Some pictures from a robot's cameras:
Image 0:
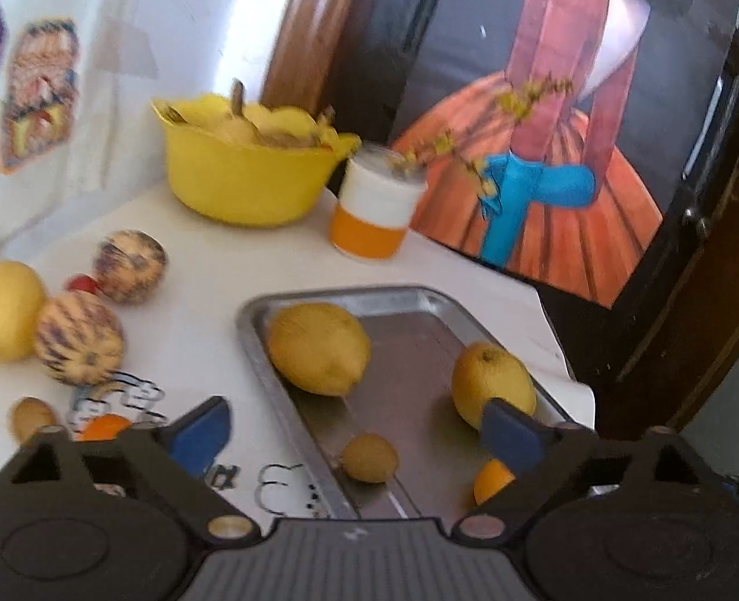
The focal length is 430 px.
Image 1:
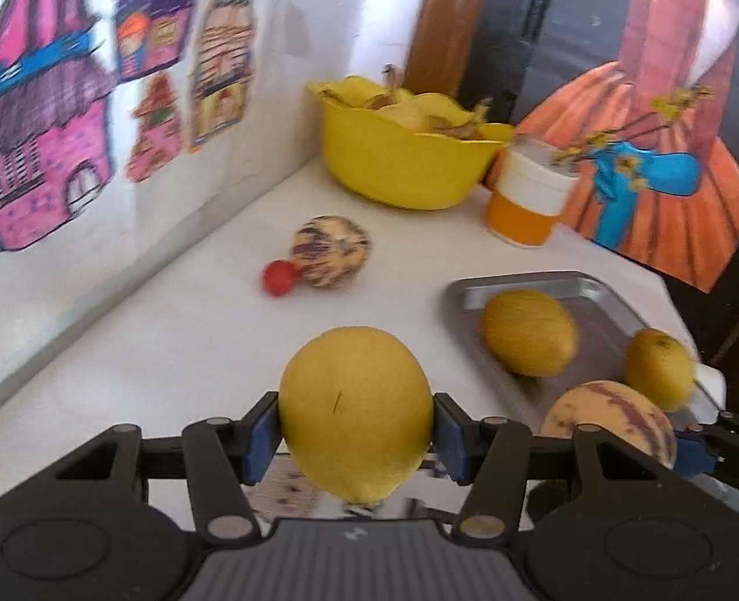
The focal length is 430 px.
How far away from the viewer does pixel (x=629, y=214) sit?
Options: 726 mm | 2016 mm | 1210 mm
726 mm
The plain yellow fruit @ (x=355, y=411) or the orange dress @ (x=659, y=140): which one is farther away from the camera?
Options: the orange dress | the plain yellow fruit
the orange dress
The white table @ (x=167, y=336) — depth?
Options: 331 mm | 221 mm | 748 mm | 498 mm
221 mm
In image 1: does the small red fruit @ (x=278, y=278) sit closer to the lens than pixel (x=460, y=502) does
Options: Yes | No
No
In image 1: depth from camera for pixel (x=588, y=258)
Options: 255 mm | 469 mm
469 mm
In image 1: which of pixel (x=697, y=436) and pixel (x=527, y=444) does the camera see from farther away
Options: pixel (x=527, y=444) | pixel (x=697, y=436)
pixel (x=697, y=436)
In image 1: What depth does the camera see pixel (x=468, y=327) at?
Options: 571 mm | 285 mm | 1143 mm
285 mm
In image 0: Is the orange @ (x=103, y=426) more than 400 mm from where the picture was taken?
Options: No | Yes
No
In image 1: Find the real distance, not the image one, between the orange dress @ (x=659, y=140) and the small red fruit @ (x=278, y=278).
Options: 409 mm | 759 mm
759 mm
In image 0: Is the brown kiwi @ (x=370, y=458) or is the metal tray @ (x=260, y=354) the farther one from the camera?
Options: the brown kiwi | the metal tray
the metal tray
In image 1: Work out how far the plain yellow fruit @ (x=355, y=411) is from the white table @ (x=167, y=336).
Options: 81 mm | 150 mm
150 mm
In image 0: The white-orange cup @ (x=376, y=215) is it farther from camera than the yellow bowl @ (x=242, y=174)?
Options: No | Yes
Yes
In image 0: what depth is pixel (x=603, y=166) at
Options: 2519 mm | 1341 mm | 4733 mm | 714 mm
714 mm
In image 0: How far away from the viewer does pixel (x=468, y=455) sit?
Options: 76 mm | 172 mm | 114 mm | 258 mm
258 mm
